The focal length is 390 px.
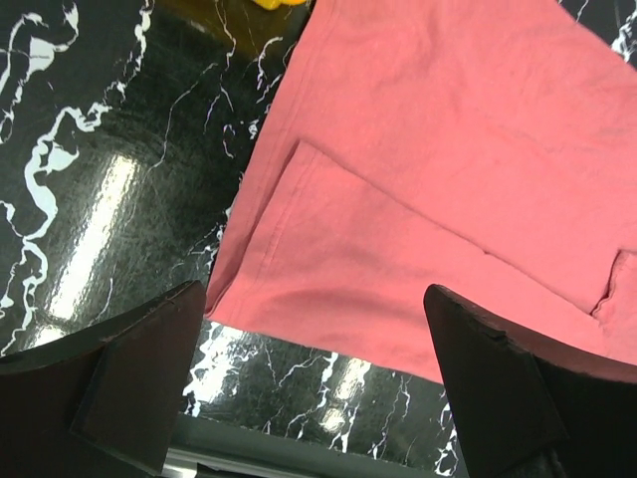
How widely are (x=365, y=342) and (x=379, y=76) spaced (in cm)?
21.7

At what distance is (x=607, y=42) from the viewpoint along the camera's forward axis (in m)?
0.371

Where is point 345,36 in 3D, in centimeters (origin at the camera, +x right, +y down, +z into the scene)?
(1.9, -15.4, 28.8)

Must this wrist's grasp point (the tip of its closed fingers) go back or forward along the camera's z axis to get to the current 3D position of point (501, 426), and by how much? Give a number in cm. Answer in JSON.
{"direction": "back", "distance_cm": 6.2}

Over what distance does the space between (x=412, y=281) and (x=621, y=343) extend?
0.288 m

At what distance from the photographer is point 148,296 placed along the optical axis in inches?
10.76

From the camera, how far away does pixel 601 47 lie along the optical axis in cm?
36.9

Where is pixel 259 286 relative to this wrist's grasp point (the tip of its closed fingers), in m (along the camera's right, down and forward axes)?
(-0.042, 0.012, 0.132)

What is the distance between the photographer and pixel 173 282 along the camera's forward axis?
10.92 inches

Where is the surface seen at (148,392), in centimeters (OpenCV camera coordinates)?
(-4.5, 3.9, 10.0)

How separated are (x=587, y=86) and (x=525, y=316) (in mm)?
231

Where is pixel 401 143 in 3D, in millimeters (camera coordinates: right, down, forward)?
(66, -81, 316)

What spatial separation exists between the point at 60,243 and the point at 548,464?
0.281 meters

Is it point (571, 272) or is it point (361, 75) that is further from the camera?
point (571, 272)

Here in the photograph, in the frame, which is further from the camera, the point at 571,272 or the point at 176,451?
the point at 571,272

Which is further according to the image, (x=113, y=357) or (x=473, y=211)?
(x=473, y=211)

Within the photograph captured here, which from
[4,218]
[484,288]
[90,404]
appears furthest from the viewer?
[484,288]

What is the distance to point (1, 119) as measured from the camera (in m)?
0.231

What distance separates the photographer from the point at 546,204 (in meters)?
0.373

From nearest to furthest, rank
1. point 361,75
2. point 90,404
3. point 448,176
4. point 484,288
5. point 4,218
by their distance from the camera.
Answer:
point 90,404 < point 4,218 < point 361,75 < point 448,176 < point 484,288

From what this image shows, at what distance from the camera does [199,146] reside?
0.269 meters

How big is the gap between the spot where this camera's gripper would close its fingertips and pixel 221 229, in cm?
15.3

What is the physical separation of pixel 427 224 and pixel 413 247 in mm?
23

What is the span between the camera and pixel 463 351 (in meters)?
0.111

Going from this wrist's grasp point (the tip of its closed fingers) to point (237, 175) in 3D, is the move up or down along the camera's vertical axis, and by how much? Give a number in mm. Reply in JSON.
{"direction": "up", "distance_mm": 68}

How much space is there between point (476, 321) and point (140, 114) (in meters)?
0.244

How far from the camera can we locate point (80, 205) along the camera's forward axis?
0.825 ft
